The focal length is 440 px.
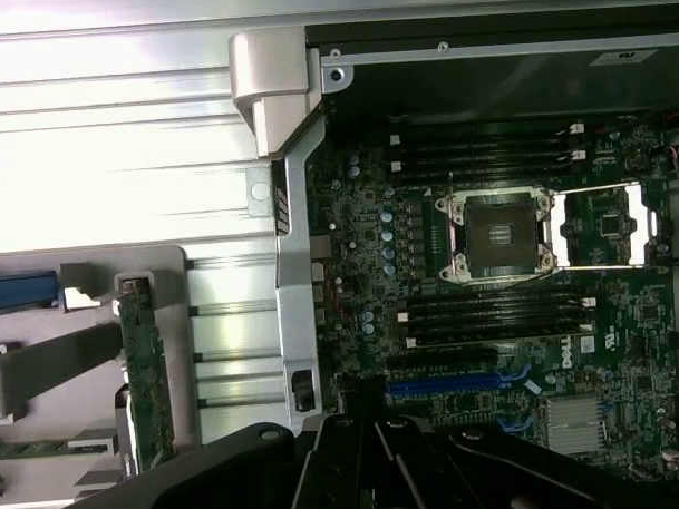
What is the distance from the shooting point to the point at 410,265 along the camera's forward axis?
35.1cm

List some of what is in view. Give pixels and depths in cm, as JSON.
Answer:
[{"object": "motherboard", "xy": [359, 212], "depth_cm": 35.0}, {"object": "gpu", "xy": [146, 369], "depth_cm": 30.7}, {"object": "CPU socket", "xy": [500, 234], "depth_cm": 35.2}, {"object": "tray", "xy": [93, 264], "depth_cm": 36.0}]

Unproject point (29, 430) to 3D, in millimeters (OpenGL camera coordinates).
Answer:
(-259, -147, -358)

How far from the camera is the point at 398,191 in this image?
350 millimetres

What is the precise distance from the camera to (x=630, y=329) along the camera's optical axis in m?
0.357

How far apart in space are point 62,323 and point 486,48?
0.370m

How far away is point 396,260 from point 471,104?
0.127 m

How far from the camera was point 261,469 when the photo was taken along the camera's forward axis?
0.092 m

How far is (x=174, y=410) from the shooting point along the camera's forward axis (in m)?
0.362

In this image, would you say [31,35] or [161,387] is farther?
[31,35]

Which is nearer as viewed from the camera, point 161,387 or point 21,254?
point 161,387

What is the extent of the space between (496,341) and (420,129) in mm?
179

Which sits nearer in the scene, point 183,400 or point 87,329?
point 87,329

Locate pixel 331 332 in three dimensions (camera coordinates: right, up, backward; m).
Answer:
(-0.006, -0.063, -0.350)

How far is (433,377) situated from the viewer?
1.155ft

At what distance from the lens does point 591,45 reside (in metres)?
0.205

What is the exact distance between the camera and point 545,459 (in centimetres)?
9.0

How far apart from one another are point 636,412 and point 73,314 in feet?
1.556
